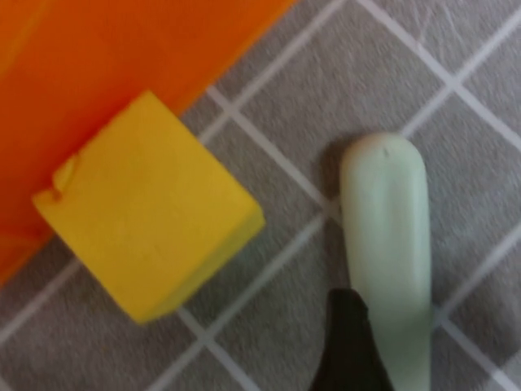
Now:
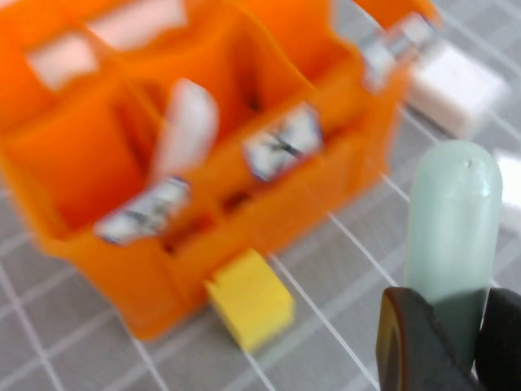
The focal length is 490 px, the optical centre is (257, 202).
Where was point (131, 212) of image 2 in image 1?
out of view
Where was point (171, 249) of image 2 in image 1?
out of view
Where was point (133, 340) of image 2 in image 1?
out of view
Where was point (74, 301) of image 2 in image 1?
out of view
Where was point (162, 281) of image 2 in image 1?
out of view
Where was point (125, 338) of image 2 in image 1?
out of view
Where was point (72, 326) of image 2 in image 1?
out of view
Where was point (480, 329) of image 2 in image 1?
on the gripper
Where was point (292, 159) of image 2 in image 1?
out of view
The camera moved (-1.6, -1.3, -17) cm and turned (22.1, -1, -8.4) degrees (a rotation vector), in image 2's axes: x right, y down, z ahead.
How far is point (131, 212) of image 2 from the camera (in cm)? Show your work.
Match in image 1: out of view, so can't triangulate
Depth ≈ 18.7 cm
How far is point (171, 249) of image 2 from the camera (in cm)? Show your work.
Match in image 1: out of view, so can't triangulate
Depth ≈ 23.4 cm
